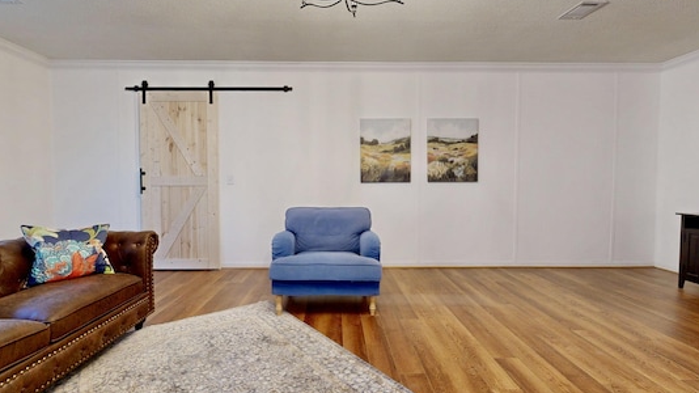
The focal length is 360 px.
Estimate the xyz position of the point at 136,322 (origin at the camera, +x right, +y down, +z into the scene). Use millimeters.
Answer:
(-1594, 945, 2652)

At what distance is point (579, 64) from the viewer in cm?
488

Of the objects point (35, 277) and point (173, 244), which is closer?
point (35, 277)

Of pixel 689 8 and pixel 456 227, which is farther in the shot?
pixel 456 227

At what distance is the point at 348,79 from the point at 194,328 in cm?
356

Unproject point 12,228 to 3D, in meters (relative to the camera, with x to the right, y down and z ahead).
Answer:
(-3.98, 0.38, 4.13)

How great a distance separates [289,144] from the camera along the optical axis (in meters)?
4.88

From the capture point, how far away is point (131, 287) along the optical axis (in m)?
2.58

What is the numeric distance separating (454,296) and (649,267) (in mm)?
3241

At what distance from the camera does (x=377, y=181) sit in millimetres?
4913

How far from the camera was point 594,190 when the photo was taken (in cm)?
499

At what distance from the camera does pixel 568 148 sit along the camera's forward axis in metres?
4.98

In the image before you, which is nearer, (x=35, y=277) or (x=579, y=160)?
(x=35, y=277)

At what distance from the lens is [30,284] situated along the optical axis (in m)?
2.34

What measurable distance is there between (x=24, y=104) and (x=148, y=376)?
415 centimetres

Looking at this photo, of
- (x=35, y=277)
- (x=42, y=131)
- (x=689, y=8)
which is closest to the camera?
(x=35, y=277)

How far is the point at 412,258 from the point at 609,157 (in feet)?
9.85

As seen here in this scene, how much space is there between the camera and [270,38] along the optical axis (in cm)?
394

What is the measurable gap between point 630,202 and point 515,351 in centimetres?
381

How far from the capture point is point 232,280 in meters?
4.23

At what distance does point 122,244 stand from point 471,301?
313cm

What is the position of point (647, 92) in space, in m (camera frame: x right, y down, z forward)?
(4.02, -1.41, 4.96)

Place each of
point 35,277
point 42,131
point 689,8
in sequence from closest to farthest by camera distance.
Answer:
1. point 35,277
2. point 689,8
3. point 42,131
